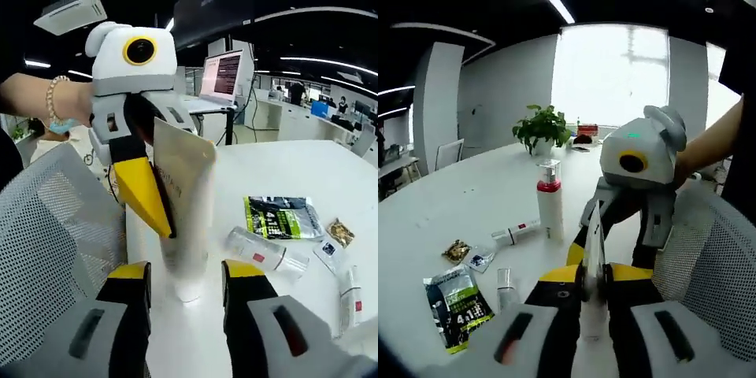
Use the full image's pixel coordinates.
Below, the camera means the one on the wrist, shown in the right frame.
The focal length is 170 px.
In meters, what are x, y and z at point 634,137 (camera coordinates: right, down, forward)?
(0.054, -0.043, 0.125)

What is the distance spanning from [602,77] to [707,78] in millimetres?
1716

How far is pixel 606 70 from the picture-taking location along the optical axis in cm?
201.5

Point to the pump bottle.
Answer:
(549, 208)

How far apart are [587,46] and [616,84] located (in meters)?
0.84

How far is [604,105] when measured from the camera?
7.380 ft

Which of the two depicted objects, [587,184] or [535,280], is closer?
[535,280]

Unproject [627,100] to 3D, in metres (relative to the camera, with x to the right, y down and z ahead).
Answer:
(0.851, -1.330, 2.109)

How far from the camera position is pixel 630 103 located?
2111 millimetres

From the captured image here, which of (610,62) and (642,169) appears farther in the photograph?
(610,62)

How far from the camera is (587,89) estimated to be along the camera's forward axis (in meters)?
2.22

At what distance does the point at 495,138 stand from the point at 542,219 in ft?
10.21

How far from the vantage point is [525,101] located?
8.275 feet

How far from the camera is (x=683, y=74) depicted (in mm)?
1561

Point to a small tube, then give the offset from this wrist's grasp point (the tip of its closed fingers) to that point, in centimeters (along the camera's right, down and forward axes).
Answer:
(517,232), offset (-12.2, 4.0, 20.7)

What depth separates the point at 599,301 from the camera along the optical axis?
0.09 meters

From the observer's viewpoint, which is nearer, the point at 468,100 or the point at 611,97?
the point at 611,97

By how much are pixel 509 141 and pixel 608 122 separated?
178.1 centimetres

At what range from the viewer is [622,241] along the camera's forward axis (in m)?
0.33
